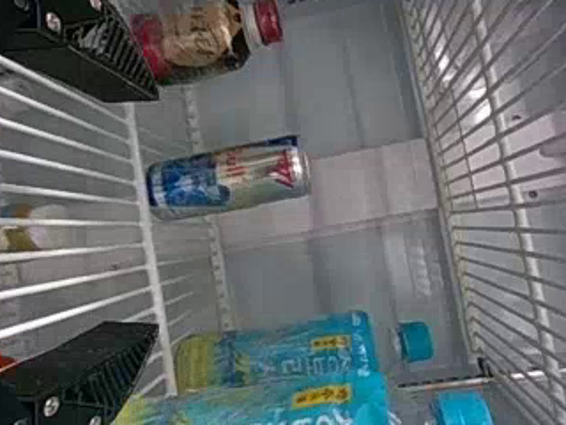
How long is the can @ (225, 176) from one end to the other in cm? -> The longest measurement of the can @ (225, 176) is around 13.2 cm.
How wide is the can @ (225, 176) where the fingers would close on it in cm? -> The span of the can @ (225, 176) from edge to edge is 4.9 cm.
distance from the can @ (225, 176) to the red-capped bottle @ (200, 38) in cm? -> The 3D distance between the can @ (225, 176) and the red-capped bottle @ (200, 38) comes to 12.4 cm.
